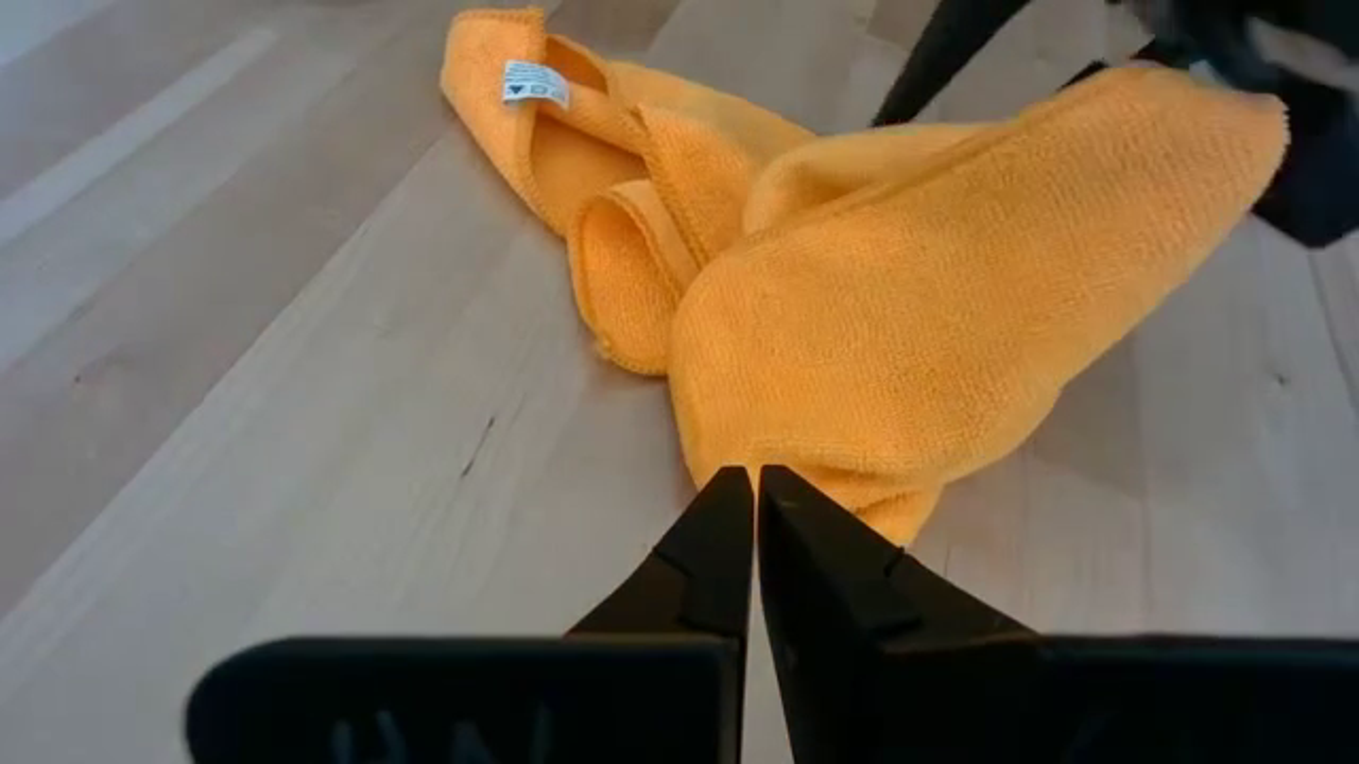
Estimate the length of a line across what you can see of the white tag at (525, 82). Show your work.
Real size ≈ 2.4 cm
Opposite edges: (501, 81), (567, 86)
Apparent size = √((567 - 501)² + (86 - 81)²) = 66 px
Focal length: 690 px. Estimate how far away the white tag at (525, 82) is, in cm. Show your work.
Depth = focal length · real size / apparent size = 690 · 2.4 / 66 = 25.1 cm
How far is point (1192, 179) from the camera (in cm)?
15.3
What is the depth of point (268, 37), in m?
0.28
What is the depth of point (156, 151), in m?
0.23
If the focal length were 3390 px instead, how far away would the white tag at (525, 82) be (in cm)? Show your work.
Depth = focal length · real size / apparent size = 3390 · 2.4 / 66 = 123.3 cm
